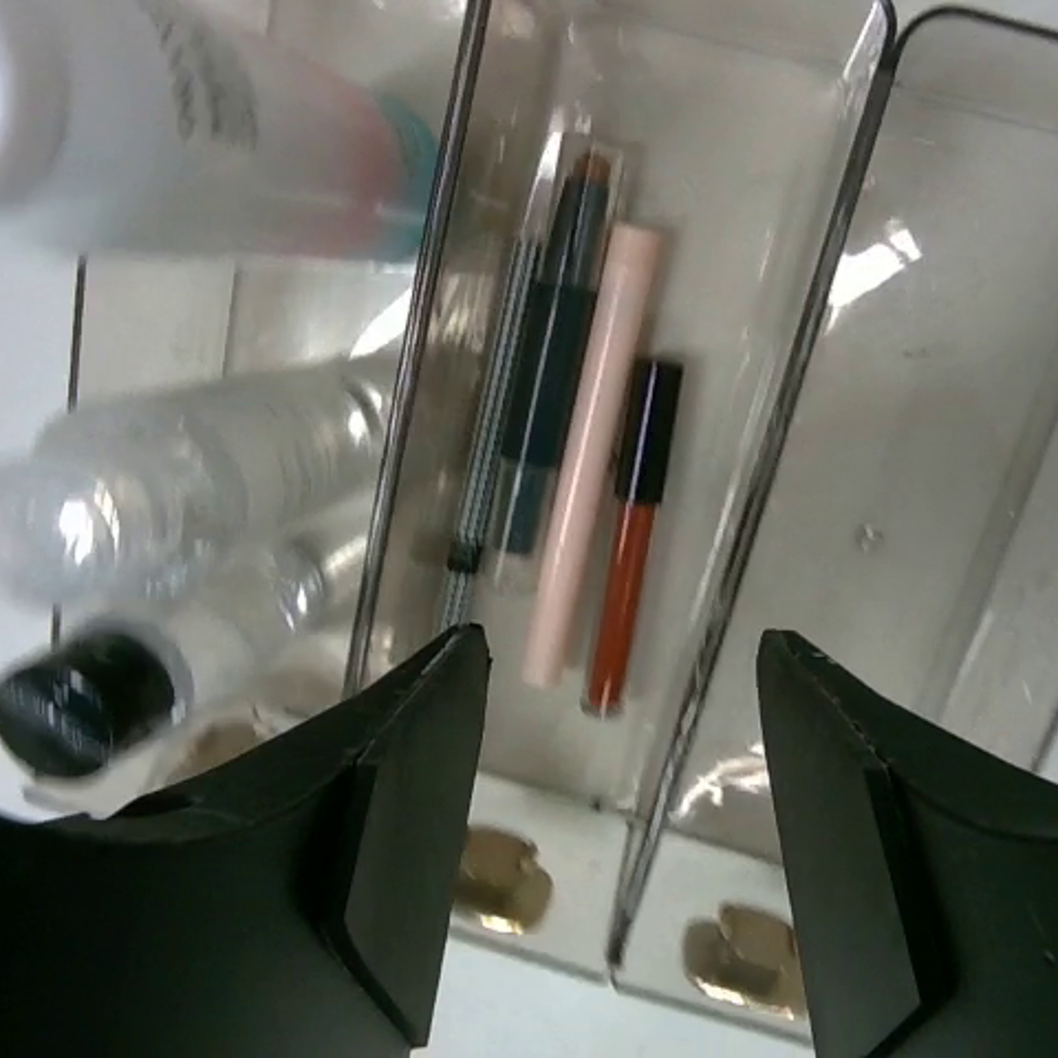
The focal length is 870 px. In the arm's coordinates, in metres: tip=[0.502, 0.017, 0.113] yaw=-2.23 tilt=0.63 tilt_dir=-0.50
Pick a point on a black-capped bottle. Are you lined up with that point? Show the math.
Black-capped bottle: at (82, 697)
Spot straight below the gripper: (665, 513)
Gap right in the image ≈ -0.116 m
Gap up in the image ≈ -0.022 m
Image right, in the arm's axes = (cos(yaw), sin(yaw)) = (cos(-2.23), sin(-2.23)) = (-0.612, -0.790)
Image up, in the arm's axes = (-sin(yaw), cos(yaw)) = (0.790, -0.612)
Move = gap right × image right + gap up × image up = -0.116 × (-0.612, -0.790) + (-0.022) × (0.790, -0.612) = (0.054, 0.105) m
Goal = tip + move = (0.502, 0.017) + (0.054, 0.105) = (0.556, 0.122) m
Length of the move = √(0.054² + 0.105²) = 0.118 m
Lined up (within 0.02 m)? 0.118 ≥ 0.02, so no
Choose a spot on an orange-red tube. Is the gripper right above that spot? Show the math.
Orange-red tube: at (631, 541)
Spot straight below the gripper: (665, 513)
Gap right in the image ≈ -0.009 m
Gap up in the image ≈ -0.005 m
Image right, in the arm's axes = (cos(yaw), sin(yaw)) = (cos(-2.23), sin(-2.23)) = (-0.612, -0.790)
Image up, in the arm's axes = (-sin(yaw), cos(yaw)) = (0.790, -0.612)
Move = gap right × image right + gap up × image up = -0.009 × (-0.612, -0.790) + (-0.005) × (0.790, -0.612) = (0.002, 0.010) m
Goal = tip + move = (0.502, 0.017) + (0.002, 0.010) = (0.504, 0.027) m
Length of the move = √(0.002² + 0.010²) = 0.010 m
Lined up (within 0.02 m)? 0.010 < 0.02, so yes
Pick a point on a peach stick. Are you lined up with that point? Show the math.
Peach stick: at (587, 441)
Spot straight below the gripper: (665, 513)
Gap right in the image ≈ -0.020 m
Gap up in the image ≈ 0.022 m
Image right, in the arm's axes = (cos(yaw), sin(yaw)) = (cos(-2.23), sin(-2.23)) = (-0.612, -0.790)
Image up, in the arm's axes = (-sin(yaw), cos(yaw)) = (0.790, -0.612)
Move = gap right × image right + gap up × image up = -0.020 × (-0.612, -0.790) + 0.022 × (0.790, -0.612) = (0.030, 0.002) m
Goal = tip + move = (0.502, 0.017) + (0.030, 0.002) = (0.532, 0.019) m
Length of the move = √(0.030² + 0.002²) = 0.030 m
Lined up (within 0.02 m)? 0.030 ≥ 0.02, so no
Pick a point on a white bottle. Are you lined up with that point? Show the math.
White bottle: at (144, 113)
Spot straight below the gripper: (665, 513)
Gap right in the image ≈ -0.063 m
Gap up in the image ≈ 0.083 m
Image right, in the arm's axes = (cos(yaw), sin(yaw)) = (cos(-2.23), sin(-2.23)) = (-0.612, -0.790)
Image up, in the arm's axes = (-sin(yaw), cos(yaw)) = (0.790, -0.612)
Move = gap right × image right + gap up × image up = -0.063 × (-0.612, -0.790) + 0.083 × (0.790, -0.612) = (0.104, -0.001) m
Goal = tip + move = (0.502, 0.017) + (0.104, -0.001) = (0.606, 0.016) m
Length of the move = √(0.104² + (-0.001)²) = 0.104 m
Lined up (within 0.02 m)? 0.104 ≥ 0.02, so no
